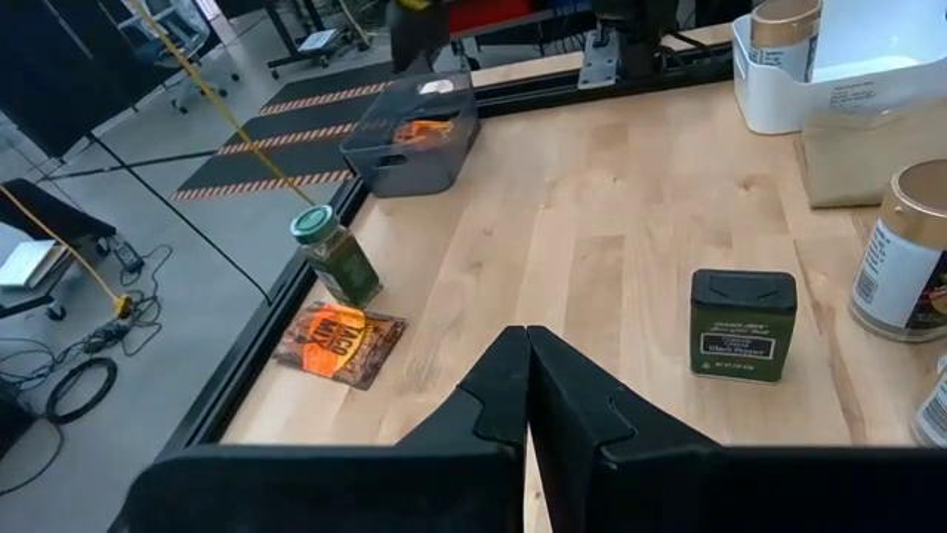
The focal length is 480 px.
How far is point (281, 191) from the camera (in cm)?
275.9
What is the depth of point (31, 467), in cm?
176.3
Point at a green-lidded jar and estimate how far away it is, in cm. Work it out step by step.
Position in the image: (336, 256)
Opposite edges: (307, 211), (366, 303)
Size in the image = √((366 − 307)² + (303 − 211)²) = 109 px
Real size ≈ 11.2 cm
Depth = focal length × real size / size in the image = 480 × 11.2 / 109 = 49.3 cm
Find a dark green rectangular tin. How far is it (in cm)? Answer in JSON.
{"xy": [742, 301], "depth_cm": 28.9}
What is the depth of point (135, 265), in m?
2.621
